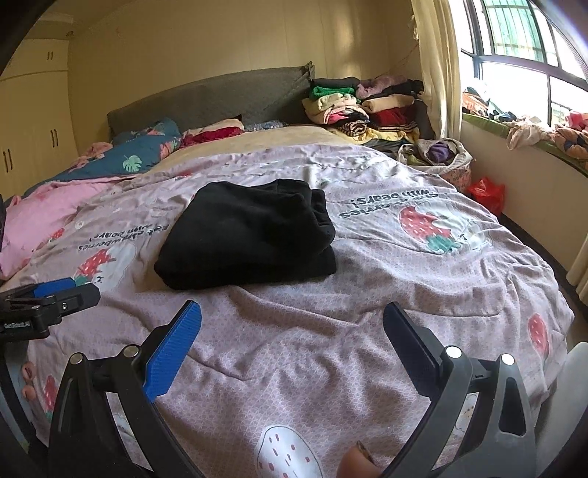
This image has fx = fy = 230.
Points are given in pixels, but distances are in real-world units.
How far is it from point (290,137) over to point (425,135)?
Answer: roughly 1124 mm
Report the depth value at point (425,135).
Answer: roughly 1422 mm
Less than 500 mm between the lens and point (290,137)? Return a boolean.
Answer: false
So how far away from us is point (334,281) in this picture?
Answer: roughly 228 mm
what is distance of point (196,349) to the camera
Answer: roughly 169 mm
